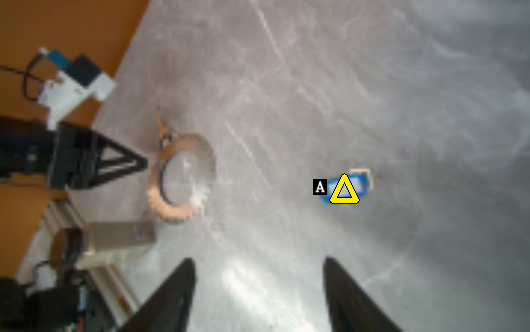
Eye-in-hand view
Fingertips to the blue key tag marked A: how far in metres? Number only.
0.135
